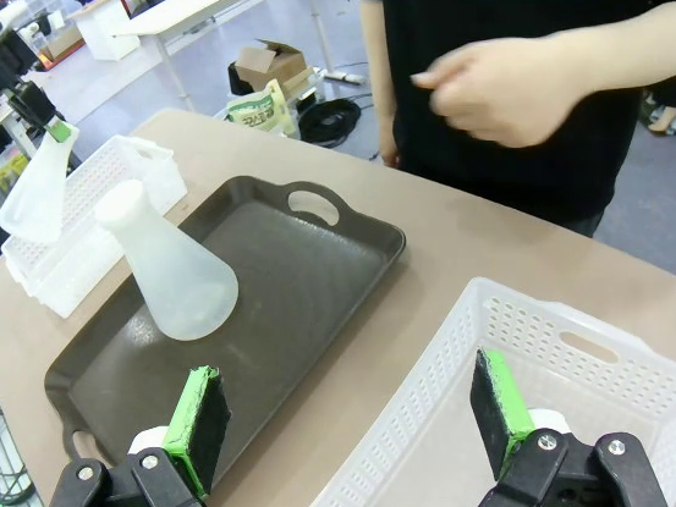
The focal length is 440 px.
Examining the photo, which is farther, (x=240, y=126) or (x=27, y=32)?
(x=240, y=126)

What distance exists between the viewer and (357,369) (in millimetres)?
394

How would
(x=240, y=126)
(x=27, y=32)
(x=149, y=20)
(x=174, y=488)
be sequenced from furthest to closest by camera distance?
(x=149, y=20) > (x=240, y=126) > (x=27, y=32) > (x=174, y=488)

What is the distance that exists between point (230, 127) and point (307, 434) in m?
0.564

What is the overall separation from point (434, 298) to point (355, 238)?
0.120 m

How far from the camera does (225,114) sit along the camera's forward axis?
2.180m

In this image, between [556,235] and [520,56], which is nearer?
[520,56]

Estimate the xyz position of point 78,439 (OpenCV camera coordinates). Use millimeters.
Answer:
(-283, 199, 395)

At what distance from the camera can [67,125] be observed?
1.677 feet

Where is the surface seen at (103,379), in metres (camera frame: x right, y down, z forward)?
(-0.275, 0.145, 0.454)

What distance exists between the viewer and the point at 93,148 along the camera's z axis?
3.023m

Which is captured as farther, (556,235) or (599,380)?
(556,235)

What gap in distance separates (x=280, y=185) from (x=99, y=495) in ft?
1.621

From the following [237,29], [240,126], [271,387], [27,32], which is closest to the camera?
[271,387]

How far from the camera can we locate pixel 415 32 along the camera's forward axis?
18.34 inches

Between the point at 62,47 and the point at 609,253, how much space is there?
7290 mm

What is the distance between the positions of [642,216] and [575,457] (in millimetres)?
1712

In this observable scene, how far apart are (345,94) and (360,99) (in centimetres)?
12.4

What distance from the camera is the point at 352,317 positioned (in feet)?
1.363

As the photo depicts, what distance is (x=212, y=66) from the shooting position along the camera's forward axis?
341.9 centimetres

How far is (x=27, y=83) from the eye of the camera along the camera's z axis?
0.428 m

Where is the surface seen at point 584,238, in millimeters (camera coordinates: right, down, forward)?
(261, -17, 420)

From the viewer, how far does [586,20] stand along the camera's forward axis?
13.81 inches
